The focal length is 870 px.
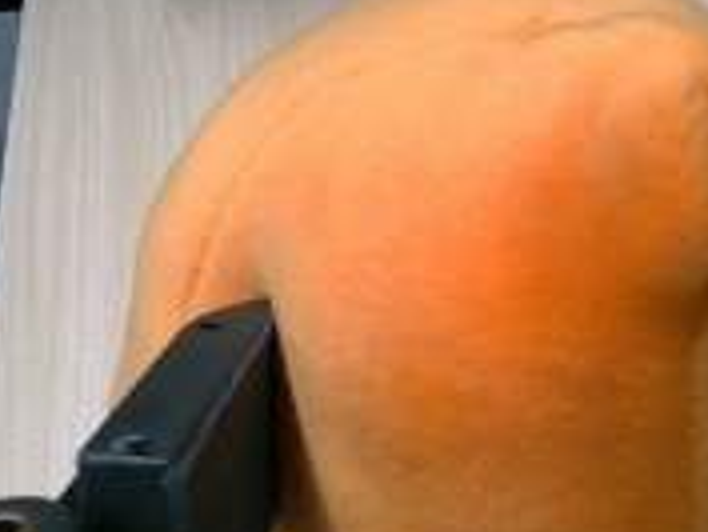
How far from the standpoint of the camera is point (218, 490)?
0.073 metres

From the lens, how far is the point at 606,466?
0.073 m

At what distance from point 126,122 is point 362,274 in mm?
252

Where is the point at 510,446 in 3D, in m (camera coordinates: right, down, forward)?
(0.013, 0.016, 0.073)

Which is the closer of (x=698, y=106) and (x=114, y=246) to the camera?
(x=698, y=106)

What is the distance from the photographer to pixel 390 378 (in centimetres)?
7.5

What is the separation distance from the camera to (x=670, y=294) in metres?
0.068

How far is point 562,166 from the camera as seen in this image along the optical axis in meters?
0.067

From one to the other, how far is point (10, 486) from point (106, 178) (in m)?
0.110

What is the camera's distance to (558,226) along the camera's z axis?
2.69 inches

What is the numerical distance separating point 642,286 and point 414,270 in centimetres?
1.9

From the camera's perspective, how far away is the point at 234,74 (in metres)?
0.318

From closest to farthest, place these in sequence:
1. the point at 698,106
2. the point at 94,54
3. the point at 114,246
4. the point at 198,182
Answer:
the point at 698,106 → the point at 198,182 → the point at 114,246 → the point at 94,54

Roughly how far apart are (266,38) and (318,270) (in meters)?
0.266

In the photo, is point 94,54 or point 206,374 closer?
point 206,374

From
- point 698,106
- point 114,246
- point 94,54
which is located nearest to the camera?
point 698,106

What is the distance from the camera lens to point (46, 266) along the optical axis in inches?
10.61

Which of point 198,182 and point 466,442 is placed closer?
point 466,442

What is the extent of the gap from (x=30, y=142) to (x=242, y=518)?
26.0cm

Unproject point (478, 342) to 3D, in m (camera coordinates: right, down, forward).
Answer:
(0.010, 0.006, 0.072)

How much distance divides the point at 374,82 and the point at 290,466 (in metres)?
0.038

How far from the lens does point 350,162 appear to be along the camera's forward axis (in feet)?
0.255

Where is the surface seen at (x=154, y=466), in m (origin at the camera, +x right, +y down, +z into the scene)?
(-0.015, 0.015, 0.065)
